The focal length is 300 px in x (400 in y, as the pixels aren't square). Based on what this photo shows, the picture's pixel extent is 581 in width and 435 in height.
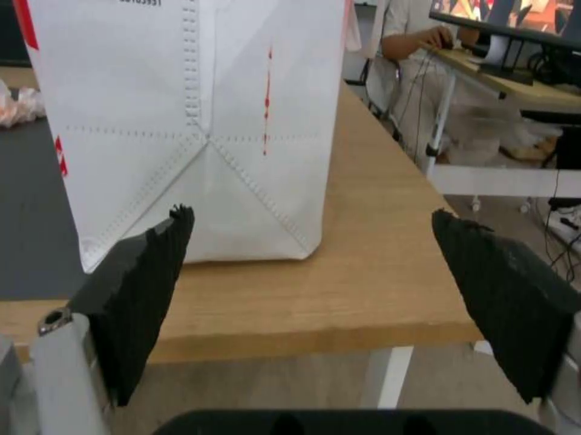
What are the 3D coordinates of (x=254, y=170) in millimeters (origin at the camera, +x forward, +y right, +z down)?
(230, -29, -27)

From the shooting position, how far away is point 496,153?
1.69 metres

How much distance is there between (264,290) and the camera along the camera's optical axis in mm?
273

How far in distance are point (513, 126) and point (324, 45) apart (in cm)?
190.7

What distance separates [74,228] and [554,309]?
366mm

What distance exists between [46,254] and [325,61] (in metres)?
0.28

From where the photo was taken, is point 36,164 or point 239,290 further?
point 36,164

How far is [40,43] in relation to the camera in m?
0.18

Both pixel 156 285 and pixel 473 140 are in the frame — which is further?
pixel 473 140

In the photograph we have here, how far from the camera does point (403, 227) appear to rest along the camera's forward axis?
0.36 m

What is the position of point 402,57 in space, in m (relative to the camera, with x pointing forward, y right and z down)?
(1.636, 0.618, -0.669)

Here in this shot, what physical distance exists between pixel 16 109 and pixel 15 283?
0.912 feet

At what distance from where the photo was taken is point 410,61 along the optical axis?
1618 mm

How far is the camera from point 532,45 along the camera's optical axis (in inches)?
41.86

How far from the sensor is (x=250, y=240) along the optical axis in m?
0.26

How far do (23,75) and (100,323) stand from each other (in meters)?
0.72

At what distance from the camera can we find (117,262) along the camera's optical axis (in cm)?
8.9

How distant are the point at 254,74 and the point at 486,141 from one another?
6.047 ft

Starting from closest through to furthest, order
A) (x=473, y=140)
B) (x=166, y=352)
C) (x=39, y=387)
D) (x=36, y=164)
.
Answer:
1. (x=39, y=387)
2. (x=166, y=352)
3. (x=36, y=164)
4. (x=473, y=140)

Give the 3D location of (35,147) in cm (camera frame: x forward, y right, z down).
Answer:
(39.1, -34.4, -6.9)

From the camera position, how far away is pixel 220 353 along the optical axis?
0.804 feet

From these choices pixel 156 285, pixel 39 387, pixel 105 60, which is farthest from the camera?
pixel 105 60

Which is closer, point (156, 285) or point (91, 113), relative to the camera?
point (156, 285)
